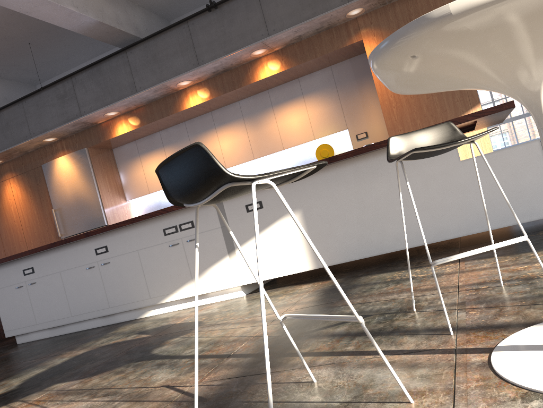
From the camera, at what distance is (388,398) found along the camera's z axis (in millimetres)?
1381

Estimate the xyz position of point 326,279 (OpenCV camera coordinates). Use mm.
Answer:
(293, 548, 3939)

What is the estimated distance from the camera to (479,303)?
209cm

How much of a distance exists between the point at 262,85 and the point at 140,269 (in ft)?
10.4

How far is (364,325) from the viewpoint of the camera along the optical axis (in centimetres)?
128

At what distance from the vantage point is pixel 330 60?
20.4 feet

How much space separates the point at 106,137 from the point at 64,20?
2024 mm

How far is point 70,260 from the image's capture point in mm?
4856

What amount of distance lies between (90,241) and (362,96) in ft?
12.7

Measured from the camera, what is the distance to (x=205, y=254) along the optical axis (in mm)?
4300

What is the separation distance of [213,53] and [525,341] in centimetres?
528

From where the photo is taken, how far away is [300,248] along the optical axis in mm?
3981

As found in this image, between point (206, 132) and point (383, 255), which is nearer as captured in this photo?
point (383, 255)

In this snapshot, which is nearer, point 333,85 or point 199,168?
point 199,168

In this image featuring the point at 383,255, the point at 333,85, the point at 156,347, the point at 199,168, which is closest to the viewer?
the point at 199,168

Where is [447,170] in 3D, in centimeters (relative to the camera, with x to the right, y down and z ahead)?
(117, -33, 352)

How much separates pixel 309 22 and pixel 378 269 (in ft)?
10.6

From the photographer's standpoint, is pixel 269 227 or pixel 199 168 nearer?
pixel 199 168

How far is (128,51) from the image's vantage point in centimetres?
631

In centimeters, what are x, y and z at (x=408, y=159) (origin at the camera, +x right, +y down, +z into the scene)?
(51, -24, 204)

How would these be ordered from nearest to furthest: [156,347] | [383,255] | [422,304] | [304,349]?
[304,349] < [422,304] < [156,347] < [383,255]

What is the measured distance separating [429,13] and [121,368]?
2480 mm

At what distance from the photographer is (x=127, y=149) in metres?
7.71
